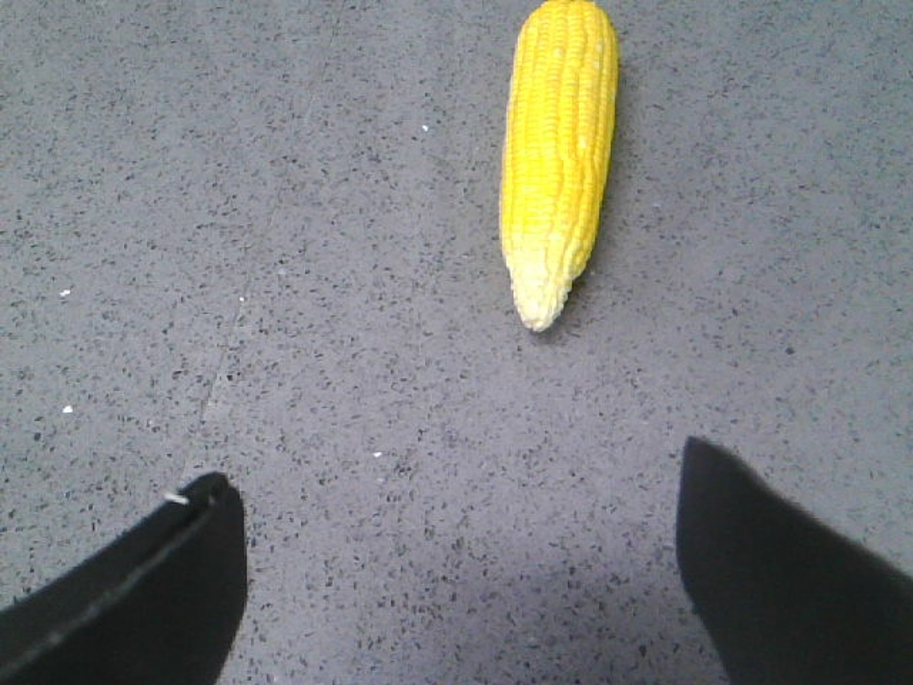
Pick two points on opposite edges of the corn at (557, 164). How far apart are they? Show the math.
Real size ≈ 4.6 cm
Edges: (502, 159), (606, 169)
Size in pixels = sqrt((606 - 502)^2 + (169 - 159)^2) = 104 px
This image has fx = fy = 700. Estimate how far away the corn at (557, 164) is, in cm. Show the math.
Depth = focal length * real size / size in pixels = 700 * 4.6 / 104 = 31.0 cm
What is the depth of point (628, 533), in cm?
25.8
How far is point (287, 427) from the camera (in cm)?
28.0
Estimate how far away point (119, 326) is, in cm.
30.3
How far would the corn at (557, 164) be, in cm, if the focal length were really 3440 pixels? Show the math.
Depth = focal length * real size / size in pixels = 3440 * 4.6 / 104 = 152.2 cm
